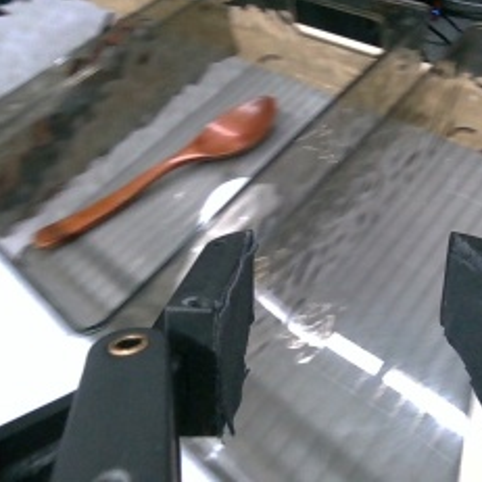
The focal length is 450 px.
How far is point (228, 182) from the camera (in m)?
0.31
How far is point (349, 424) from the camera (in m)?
0.21
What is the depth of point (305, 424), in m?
0.21
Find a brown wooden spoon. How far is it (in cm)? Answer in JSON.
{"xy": [176, 163], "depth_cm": 31.2}
